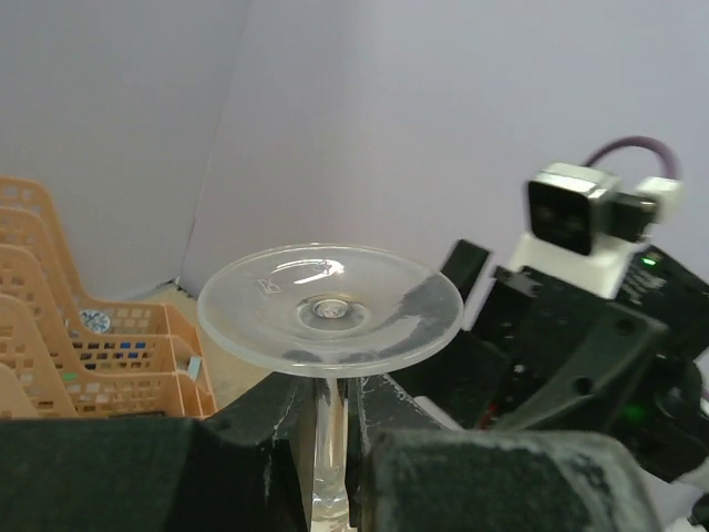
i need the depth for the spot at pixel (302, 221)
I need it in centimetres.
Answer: About 80.5 centimetres from the camera.
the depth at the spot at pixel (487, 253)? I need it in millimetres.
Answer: Estimated at 260 millimetres.
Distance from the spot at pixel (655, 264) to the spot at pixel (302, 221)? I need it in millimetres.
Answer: Close to 623 millimetres.
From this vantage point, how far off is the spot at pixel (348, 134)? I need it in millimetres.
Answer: It's 728 millimetres away.
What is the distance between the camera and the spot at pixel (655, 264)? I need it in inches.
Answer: Looks like 10.2 inches.
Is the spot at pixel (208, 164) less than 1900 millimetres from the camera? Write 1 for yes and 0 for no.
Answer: 1
